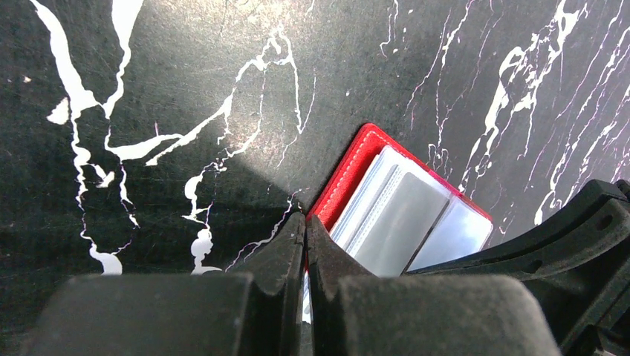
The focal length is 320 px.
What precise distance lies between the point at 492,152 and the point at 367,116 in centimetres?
11.7

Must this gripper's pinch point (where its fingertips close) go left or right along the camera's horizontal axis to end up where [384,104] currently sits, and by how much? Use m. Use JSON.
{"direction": "right", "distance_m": 0.037}

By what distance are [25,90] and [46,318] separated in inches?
3.25

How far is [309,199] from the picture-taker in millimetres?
149

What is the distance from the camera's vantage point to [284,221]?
147 millimetres

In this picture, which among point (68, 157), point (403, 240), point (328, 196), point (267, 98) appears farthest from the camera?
point (403, 240)

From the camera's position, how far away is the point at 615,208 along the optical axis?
0.126 metres

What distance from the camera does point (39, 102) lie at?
0.087m

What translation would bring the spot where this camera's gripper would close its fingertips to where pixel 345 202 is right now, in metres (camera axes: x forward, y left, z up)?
(0.006, -0.020, 0.007)

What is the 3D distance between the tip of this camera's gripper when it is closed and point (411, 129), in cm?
7.2

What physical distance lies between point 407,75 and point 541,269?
105mm

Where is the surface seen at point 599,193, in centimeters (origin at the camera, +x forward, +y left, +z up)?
(14.1, -12.9, -0.5)

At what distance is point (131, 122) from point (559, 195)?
0.360 meters

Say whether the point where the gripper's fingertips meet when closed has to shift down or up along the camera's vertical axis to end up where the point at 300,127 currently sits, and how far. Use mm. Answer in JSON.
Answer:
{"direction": "up", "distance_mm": 39}

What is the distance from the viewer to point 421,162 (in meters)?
0.178

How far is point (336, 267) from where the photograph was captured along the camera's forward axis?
8.3cm

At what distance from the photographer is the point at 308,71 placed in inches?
4.86

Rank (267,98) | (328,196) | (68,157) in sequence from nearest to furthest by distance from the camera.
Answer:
(68,157) → (267,98) → (328,196)

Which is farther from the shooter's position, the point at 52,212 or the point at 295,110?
the point at 295,110

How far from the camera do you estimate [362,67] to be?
135 millimetres

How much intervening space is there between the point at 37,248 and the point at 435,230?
19.3 centimetres

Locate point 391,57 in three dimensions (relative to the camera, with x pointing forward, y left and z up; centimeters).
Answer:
(14.0, -3.6, 5.4)

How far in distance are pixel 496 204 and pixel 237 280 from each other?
0.851 ft

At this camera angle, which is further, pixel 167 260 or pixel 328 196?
pixel 328 196

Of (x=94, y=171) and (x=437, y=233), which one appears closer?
(x=94, y=171)

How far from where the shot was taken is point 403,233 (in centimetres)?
18.2

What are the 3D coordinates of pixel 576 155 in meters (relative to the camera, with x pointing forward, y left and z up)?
(0.286, -0.242, 0.023)
